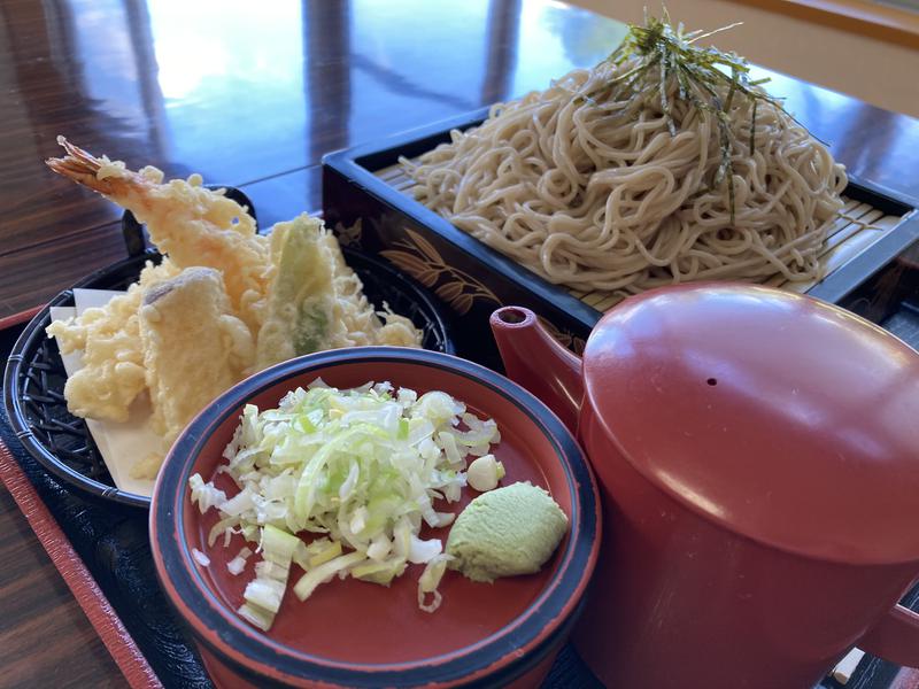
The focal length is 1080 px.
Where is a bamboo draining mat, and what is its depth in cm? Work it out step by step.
Location: (834, 253)
Endpoints: (379, 175), (885, 234)
Size in the image = √((885 - 379)² + (234 - 175)²) = 509 px
Physical size ≈ 18.6 cm
Depth = focal length · physical size / size in the image = 1080 · 18.6 / 509 = 39.5 cm
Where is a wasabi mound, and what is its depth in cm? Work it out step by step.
Location: (506, 533)
Endpoints: (449, 563), (561, 509)
Size in the image = √((561 - 449)² + (563 - 509)²) = 124 px
Physical size ≈ 2.7 cm
Depth = focal length · physical size / size in the image = 1080 · 2.7 / 124 = 23.5 cm
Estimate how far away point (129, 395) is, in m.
0.315
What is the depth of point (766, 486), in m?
0.220
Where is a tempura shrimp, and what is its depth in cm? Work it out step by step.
Location: (184, 224)
Endpoints: (58, 137), (269, 281)
Size in the image = √((269 - 58)² + (281 - 137)²) = 255 px
Physical size ≈ 7.8 cm
Depth = focal length · physical size / size in the image = 1080 · 7.8 / 255 = 33.0 cm
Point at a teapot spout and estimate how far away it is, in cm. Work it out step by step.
Location: (539, 362)
Endpoints: (499, 309), (577, 428)
Size in the image = √((577 - 499)² + (428 - 309)²) = 142 px
Physical size ≈ 3.6 cm
Depth = focal length · physical size / size in the image = 1080 · 3.6 / 142 = 27.4 cm
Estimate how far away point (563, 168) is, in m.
0.376
